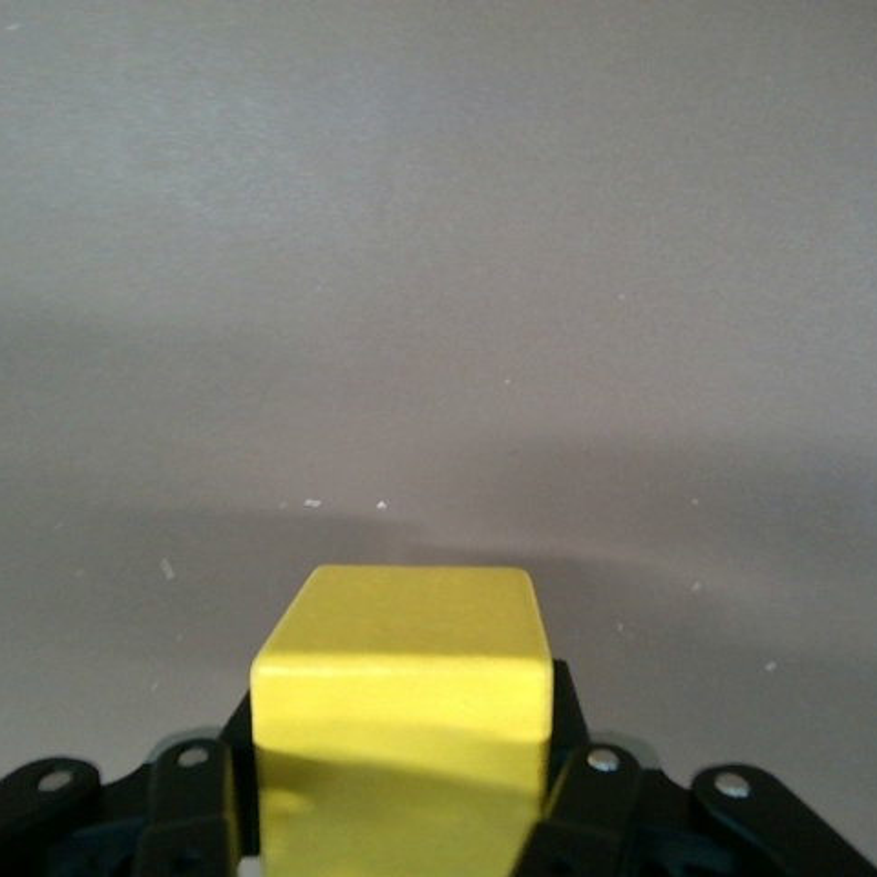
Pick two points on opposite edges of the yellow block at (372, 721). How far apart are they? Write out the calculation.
Real span ≈ 5.2 cm
Edge pixels: (253, 721), (550, 721)
Span in the image = 550 - 253 = 297 px
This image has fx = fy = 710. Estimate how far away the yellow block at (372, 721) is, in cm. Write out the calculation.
Depth = focal length * real span / span in the image = 710 * 5.2 / 297 = 12.4 cm
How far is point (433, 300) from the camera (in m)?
0.204
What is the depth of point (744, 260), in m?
0.196
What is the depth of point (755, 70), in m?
0.187
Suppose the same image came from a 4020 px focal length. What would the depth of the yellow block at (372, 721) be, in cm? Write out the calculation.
Depth = focal length * real span / span in the image = 4020 * 5.2 / 297 = 70.4 cm
